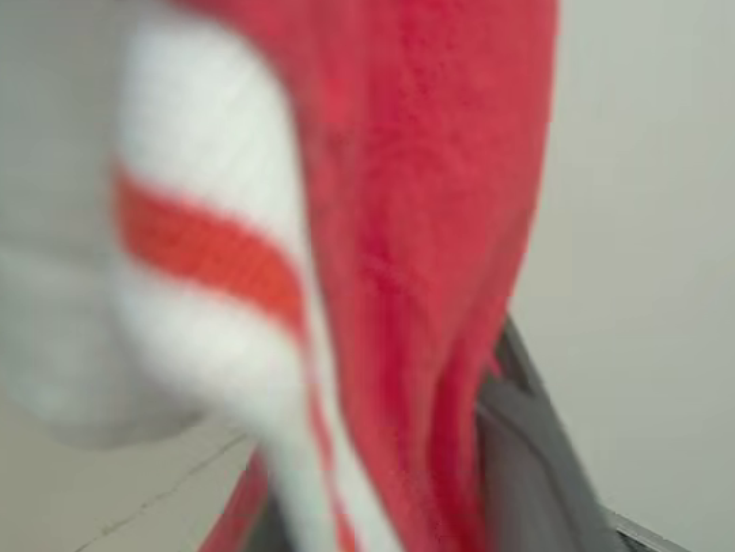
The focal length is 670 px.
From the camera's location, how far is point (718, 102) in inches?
18.99

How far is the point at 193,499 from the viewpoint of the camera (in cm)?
72.9

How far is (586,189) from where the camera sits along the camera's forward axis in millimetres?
567

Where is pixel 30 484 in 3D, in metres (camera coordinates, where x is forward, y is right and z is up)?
(0.724, -0.347, -0.215)

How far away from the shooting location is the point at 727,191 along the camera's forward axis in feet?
1.642

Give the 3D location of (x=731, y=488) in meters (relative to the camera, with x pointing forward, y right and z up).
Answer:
(0.588, 0.337, -0.198)

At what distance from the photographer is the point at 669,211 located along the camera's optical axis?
53.3 cm

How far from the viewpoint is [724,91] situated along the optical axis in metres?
0.477

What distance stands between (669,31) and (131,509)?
0.674 meters

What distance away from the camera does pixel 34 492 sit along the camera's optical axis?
0.716 metres

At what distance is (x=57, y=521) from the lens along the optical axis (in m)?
0.690
